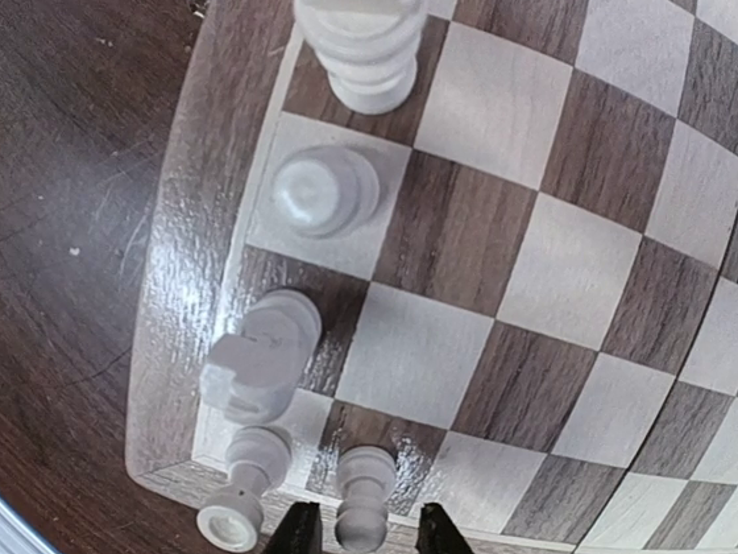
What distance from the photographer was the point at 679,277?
3.76 inches

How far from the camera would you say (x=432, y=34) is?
87 mm

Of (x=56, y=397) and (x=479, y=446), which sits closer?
(x=479, y=446)

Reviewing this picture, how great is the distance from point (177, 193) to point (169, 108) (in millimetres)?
38

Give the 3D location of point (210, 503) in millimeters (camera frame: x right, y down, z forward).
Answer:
(-33, 47, 80)

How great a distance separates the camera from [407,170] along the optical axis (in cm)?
9.4

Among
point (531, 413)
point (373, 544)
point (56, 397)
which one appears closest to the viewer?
point (373, 544)

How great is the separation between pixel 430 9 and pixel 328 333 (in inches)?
3.03

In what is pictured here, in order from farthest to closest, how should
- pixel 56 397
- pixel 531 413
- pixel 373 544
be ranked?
pixel 56 397, pixel 531 413, pixel 373 544

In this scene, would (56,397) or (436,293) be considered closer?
(436,293)

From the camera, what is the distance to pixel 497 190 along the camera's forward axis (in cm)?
9.4

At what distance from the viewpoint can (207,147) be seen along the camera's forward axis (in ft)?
0.311

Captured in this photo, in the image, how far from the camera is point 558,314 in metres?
0.099

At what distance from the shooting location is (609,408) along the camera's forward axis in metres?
0.104

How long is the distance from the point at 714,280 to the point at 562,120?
2.39 inches

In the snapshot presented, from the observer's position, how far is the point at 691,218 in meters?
0.092

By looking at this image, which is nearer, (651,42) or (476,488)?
(651,42)

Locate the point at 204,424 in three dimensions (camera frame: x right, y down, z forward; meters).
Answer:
(-0.044, 0.039, 0.110)

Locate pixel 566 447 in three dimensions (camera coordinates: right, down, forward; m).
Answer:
(0.053, 0.045, 0.106)

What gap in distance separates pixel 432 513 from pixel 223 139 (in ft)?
0.305

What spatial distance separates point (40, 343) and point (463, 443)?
15.0cm

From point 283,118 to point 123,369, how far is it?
0.102 meters

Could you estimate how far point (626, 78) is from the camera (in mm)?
86
